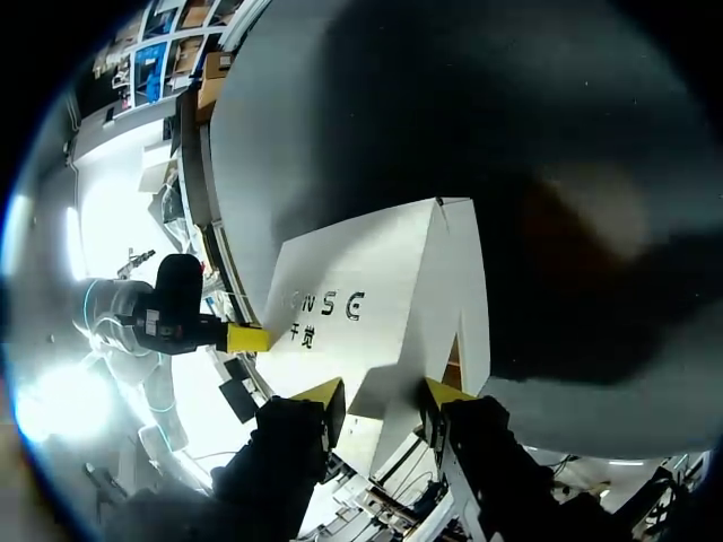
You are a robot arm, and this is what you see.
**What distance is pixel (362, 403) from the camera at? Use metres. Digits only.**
0.112

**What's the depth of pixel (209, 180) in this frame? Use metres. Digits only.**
1.439

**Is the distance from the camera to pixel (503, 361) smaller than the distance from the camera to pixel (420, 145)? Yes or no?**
no

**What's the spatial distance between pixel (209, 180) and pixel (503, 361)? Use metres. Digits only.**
2.183

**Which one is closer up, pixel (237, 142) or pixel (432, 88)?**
pixel (432, 88)

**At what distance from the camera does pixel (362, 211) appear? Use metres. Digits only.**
0.206

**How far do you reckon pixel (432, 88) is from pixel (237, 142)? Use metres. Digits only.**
0.426

